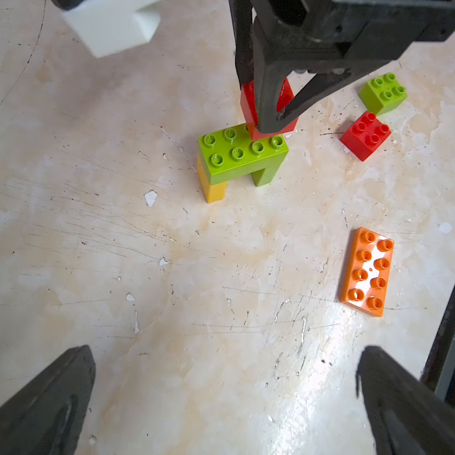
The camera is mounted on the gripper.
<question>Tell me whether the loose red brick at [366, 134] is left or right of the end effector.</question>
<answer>right</answer>
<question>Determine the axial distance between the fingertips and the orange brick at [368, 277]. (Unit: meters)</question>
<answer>about 0.122 m</answer>
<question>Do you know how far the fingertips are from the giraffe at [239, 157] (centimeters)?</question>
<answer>about 14.1 cm</answer>
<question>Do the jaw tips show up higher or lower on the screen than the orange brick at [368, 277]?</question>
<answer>lower</answer>
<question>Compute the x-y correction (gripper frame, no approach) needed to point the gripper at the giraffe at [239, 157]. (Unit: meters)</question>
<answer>0.014 m to the right / 0.020 m up</answer>
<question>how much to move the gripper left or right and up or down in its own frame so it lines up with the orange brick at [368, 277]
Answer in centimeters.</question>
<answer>12.1 cm to the right / 7.0 cm down</answer>
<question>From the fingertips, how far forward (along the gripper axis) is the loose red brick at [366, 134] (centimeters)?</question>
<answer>about 21.0 cm</answer>
